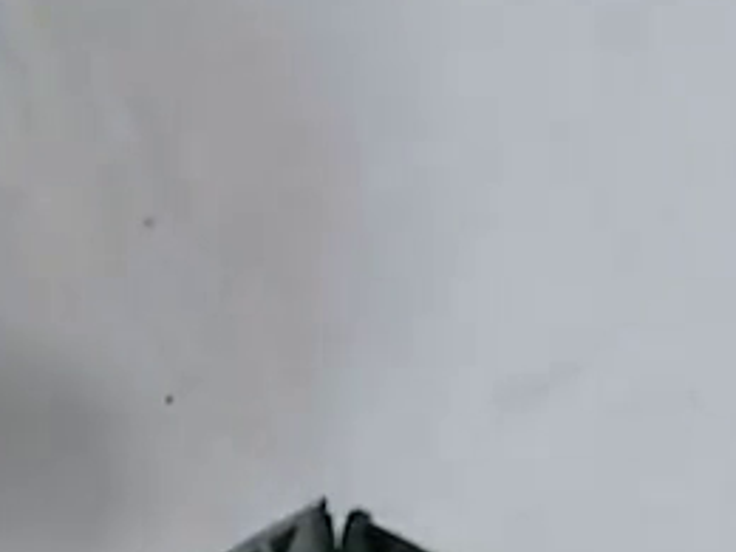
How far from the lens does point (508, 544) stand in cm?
14.6

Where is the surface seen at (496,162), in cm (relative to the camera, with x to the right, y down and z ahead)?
(1.5, -1.3, 14.9)

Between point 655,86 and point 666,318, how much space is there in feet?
0.094

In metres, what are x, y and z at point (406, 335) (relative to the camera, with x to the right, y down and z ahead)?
(0.004, 0.007, 0.144)

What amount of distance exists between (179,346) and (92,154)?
0.071 ft

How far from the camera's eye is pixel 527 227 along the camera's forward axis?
15.0 cm

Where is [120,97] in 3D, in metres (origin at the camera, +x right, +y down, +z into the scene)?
(-0.026, -0.018, 0.134)

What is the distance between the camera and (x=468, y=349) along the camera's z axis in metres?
0.146

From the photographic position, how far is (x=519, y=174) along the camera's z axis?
0.493 feet

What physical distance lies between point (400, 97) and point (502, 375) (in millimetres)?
34

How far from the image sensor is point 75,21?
13.3 centimetres

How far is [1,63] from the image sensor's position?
0.130m

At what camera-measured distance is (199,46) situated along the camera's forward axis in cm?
13.8

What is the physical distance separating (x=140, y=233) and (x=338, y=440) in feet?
0.101

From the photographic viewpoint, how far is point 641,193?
6.15 inches

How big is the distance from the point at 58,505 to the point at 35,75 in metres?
0.043

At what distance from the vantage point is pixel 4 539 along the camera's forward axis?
0.127 metres

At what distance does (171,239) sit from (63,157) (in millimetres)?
14
